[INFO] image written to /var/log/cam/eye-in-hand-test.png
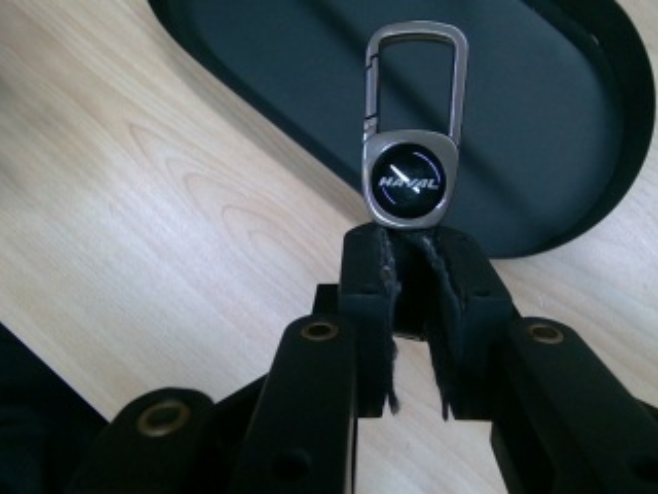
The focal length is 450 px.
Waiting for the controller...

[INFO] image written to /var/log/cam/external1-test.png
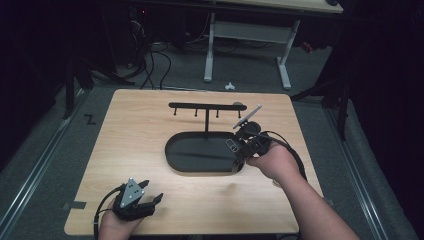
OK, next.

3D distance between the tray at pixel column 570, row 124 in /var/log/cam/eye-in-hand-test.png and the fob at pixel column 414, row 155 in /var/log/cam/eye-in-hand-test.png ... 206 mm
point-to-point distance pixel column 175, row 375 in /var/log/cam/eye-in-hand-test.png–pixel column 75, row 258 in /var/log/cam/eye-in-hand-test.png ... 92 mm
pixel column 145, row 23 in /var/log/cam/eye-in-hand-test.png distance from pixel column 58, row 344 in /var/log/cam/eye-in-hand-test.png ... 196 mm
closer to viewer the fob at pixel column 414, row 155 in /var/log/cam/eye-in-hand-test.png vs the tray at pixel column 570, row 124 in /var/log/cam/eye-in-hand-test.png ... The fob
